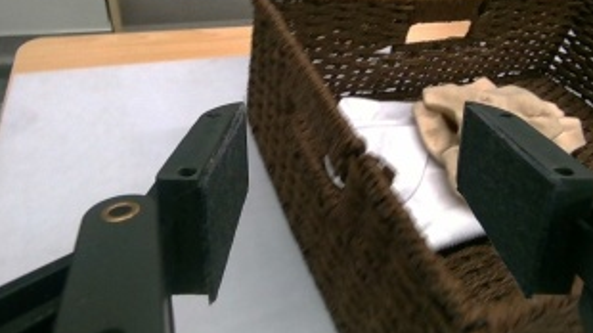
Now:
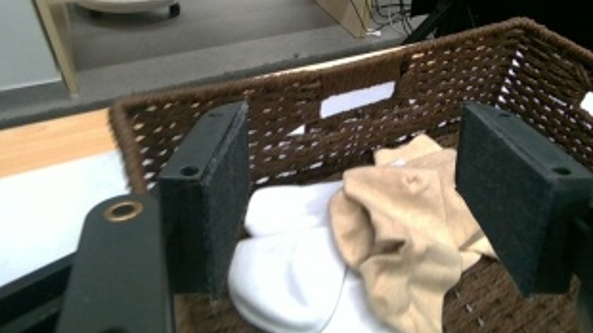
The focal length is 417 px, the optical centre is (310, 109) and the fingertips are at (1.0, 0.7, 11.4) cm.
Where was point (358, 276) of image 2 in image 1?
[438, 165]
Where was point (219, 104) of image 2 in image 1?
[330, 10]
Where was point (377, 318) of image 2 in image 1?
[453, 198]
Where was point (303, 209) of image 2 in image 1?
[385, 115]
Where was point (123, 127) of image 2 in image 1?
[267, 4]
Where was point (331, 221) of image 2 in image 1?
[416, 120]
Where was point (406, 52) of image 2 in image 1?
out of view
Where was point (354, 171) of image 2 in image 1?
[433, 89]
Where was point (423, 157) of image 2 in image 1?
[490, 90]
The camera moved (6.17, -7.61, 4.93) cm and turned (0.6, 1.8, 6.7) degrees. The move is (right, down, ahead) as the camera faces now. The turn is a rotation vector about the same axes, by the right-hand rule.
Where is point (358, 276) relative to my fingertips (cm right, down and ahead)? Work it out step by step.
Same point in image 1: (438, 165)
Lens distortion: small
Without the rotation = (438, 165) rotated by (-0.6, -1.8, -6.7) degrees = (430, 154)
Shift in y = 154 − 276 = -122 px
Pixels from centre = 154 − 109 = 45 px
Depth = (focal length × move down − pixels from centre × move ahead) / shift = (417 × (-7.61) − 45 × 4.93) / (-122) = (-3173.37 − 221.85) / (-122) = -3395.22 / (-122) = 27.8 cm
Right of the camera = (x − centre x) × depth / focal length = (358 − 310) × 27.8 / 417 = 3.2 cm
Down from the camera = (y − centre y) × depth / focal length = (276 − 109) × 27.8 / 417 = 11.1 cm
Offset = (right, down, depth) − fingertips = (3.2, 11.1, 27.8) − (1.0, 0.7, 11.4) = (2.2, 10.4, 16.4) cm
Between the fingers? no
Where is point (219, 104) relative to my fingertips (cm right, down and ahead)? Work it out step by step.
Same point in image 1: (330, 10)
Lens distortion: small
Without the rotation = (330, 10) rotated by (-0.6, -1.8, -6.7) degrees = (305, 14)
Shift in y = 14 − 104 = -90 px
Pixels from centre = 14 − 109 = -95 px
Depth = (focal length × move down − pixels from centre × move ahead) / shift = (417 × (-7.61) − (-95) × 4.93) / (-90) = (-3173.37 − (-468.35)) / (-90) = -2705.02 / (-90) = 30.1 cm
Right of the camera = (x − centre x) × depth / focal length = (219 − 310) × 30.1 / 417 = -6.6 cm
Down from the camera = (y − centre y) × depth / focal length = (104 − 109) × 30.1 / 417 = -0.4 cm
Offset = (right, down, depth) − fingertips = (-6.6, -0.4, 30.1) − (1.0, 0.7, 11.4) = (-7.6, -1.1, 18.7) cm
Between the fingers? no
